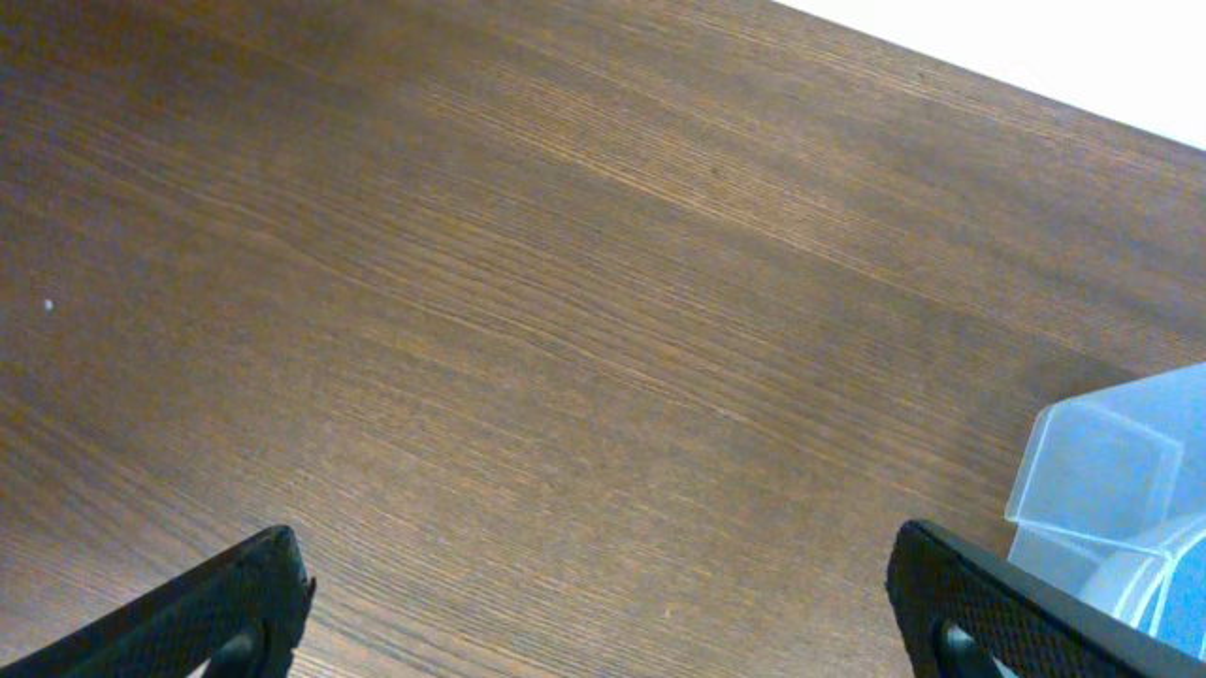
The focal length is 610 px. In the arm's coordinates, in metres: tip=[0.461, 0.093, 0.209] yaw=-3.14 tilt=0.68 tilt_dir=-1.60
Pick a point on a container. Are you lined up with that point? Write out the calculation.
Container: pixel (1107, 500)
Where the gripper would land, going straight down: (591, 505)
Offset right in the picture ≈ 0.261 m
Offset up in the picture ≈ 0.005 m
Picture right, in the arm's axes = (cos(yaw), sin(yaw)) = (cos(-3.14), sin(-3.14)) = (-1.000, -0.002)
Picture up, in the arm's axes = (-sin(yaw), cos(yaw)) = (0.002, -1.000)
Move = offset right · picture right + offset up · picture up = 0.261 · (-1.000, -0.002) + 0.005 · (0.002, -1.000) = (-0.261, -0.006) m
New position = tip + move = (0.461, 0.093) + (-0.261, -0.006) = (0.200, 0.087) m
Distance to move = √((-0.261)² + (-0.006)²) = 0.261 m
Lined up (within 0.02 m)? 0.261 ≥ 0.02, so no
